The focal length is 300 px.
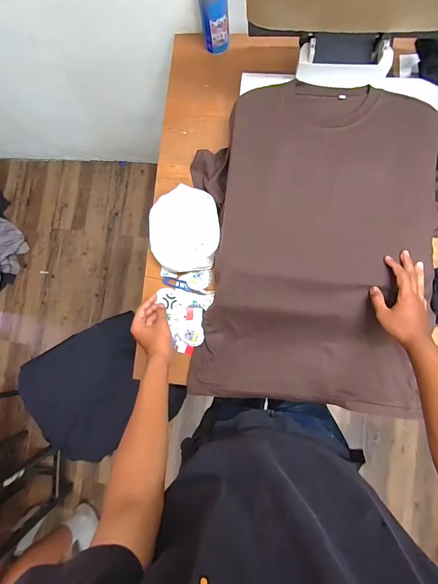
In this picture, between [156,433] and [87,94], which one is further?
[87,94]

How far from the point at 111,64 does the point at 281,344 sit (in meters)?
1.81

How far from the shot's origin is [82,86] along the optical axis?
5.342ft

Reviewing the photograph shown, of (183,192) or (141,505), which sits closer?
(141,505)

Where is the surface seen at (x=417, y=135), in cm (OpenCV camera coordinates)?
(39.0, -30.9, 58.8)

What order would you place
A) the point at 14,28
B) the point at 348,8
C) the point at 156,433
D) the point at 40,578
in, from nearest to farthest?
the point at 40,578, the point at 156,433, the point at 348,8, the point at 14,28

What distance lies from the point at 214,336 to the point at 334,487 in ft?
1.23

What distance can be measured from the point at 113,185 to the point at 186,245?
113.4 cm

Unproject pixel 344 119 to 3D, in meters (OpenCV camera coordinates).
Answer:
(0.258, -0.356, 0.614)

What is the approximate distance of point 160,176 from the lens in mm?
744

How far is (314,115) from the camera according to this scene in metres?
0.62

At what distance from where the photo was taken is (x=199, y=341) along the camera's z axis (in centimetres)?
69.4

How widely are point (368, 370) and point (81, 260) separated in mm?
1460

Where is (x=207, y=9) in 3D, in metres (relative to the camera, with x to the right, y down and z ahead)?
(-0.026, -0.633, 0.669)

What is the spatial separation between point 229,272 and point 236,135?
288 millimetres

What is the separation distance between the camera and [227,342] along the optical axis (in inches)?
26.98

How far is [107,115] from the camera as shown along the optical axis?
176.7 centimetres

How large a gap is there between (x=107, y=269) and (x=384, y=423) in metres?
1.54

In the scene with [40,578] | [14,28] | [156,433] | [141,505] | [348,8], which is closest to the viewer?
[40,578]

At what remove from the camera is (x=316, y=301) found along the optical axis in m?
0.64

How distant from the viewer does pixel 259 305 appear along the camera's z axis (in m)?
0.66

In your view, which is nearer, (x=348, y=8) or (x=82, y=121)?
(x=348, y=8)

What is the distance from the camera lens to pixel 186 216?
70.5 centimetres
